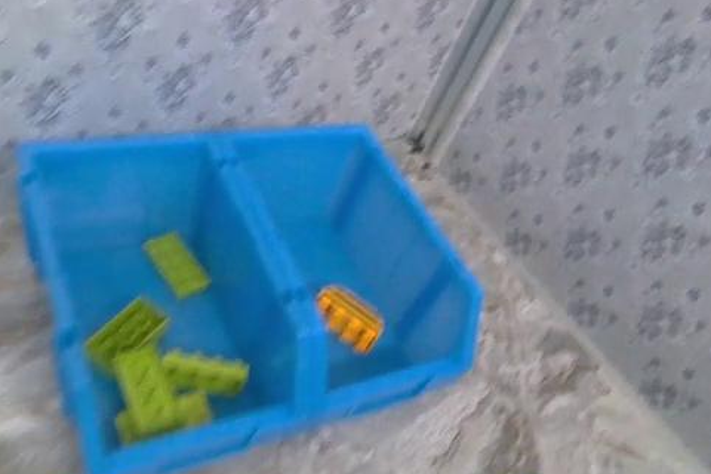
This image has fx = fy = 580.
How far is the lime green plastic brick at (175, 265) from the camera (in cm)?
51.7
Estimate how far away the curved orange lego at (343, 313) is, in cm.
50.1
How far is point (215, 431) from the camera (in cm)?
38.4
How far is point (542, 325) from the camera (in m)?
0.608
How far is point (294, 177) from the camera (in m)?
0.545
